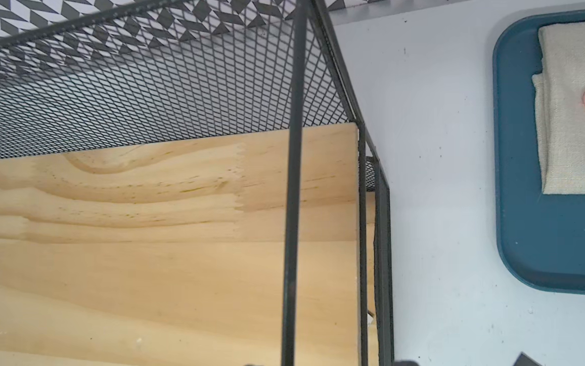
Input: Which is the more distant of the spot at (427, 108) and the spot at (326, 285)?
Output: The spot at (427, 108)
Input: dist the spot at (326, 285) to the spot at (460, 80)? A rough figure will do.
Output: 10 inches
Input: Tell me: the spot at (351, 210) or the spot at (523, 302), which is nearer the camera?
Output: The spot at (351, 210)
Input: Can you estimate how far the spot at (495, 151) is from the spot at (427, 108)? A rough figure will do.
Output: 3 inches
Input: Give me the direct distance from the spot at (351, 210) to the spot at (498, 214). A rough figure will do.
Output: 8 inches
